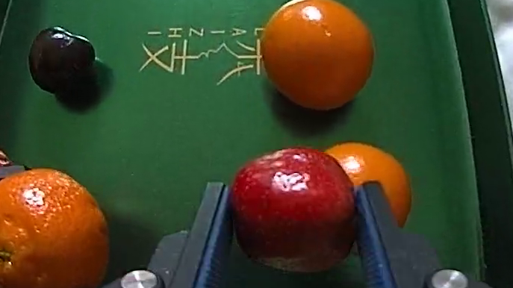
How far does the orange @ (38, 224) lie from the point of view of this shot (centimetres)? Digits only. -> 11
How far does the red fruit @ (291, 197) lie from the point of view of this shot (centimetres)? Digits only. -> 11
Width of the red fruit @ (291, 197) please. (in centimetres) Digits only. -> 3
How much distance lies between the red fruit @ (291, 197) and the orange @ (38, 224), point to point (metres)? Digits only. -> 0.07
